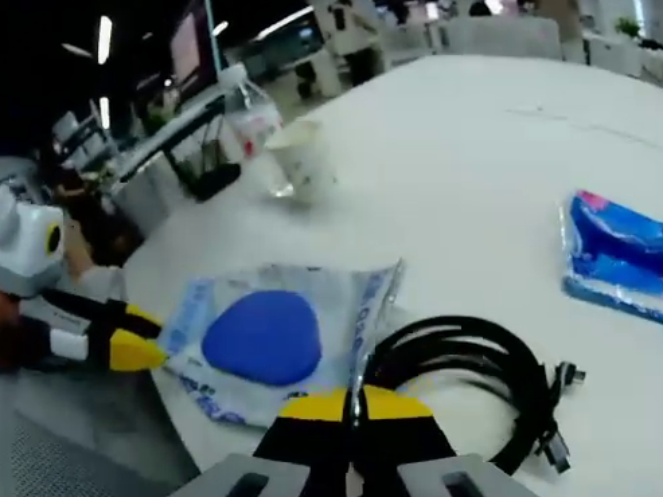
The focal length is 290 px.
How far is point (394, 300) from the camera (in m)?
0.19
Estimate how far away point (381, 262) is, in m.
0.22
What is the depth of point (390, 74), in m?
0.73
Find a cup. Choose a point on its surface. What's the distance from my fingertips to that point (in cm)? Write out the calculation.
Where the fingertips would meet: pixel (369, 377), depth ~ 12.8 cm
Cup: pixel (297, 147), depth ~ 24.5 cm
Forward = object depth - fingertip depth = 24.5 - 12.8 = 11.7 cm
Right of the fingertips ~ -5.5 cm
Down from the fingertips ~ -16.0 cm
Straight-line distance = sqrt(forward**2 + right**2 + down**2) = sqrt(11.7**2 + (-5.5)**2 + (-16.0)**2) = 20.6 cm
